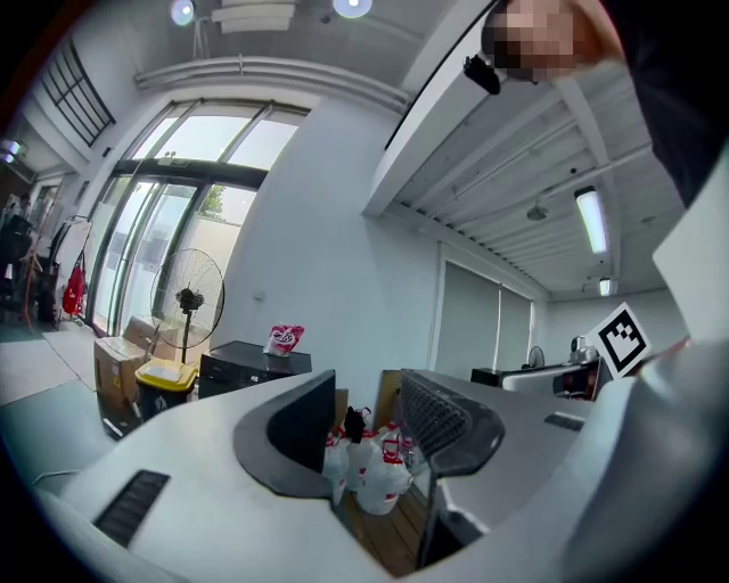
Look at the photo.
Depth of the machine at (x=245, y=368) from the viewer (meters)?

0.69 meters

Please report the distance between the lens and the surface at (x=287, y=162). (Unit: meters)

1.64 meters

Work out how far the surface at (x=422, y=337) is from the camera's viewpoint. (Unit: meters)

1.96 meters

